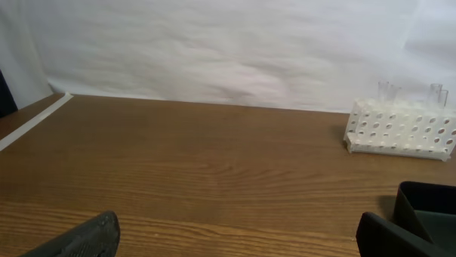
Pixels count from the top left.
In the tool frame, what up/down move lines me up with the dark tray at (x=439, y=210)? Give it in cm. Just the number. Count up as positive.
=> -16.3
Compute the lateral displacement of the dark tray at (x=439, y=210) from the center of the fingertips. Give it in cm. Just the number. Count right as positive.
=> +26.4
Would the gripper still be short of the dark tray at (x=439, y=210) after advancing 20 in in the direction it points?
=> No.
